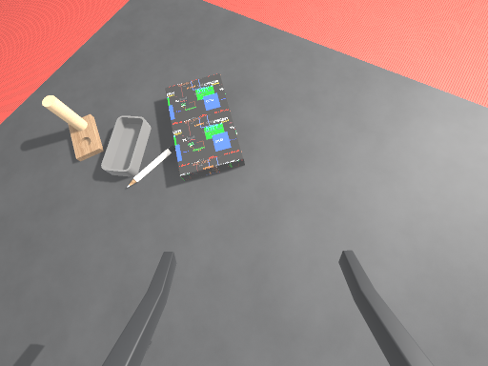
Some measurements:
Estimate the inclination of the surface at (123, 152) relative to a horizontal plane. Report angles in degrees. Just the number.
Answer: 0
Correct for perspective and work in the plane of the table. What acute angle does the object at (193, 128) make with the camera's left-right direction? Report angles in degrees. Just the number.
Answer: 76
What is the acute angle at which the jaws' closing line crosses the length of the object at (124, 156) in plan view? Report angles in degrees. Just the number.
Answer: 82
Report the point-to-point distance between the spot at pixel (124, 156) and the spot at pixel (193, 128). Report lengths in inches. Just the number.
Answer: 5
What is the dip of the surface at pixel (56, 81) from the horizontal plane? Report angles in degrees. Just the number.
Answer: 0
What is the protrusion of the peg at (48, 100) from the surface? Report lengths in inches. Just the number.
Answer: 2
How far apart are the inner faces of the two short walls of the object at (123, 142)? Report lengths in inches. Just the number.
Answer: 3
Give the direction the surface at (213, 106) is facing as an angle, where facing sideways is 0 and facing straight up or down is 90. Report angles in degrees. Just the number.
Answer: 90
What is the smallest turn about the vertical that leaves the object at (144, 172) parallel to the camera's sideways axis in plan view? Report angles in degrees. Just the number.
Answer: 44
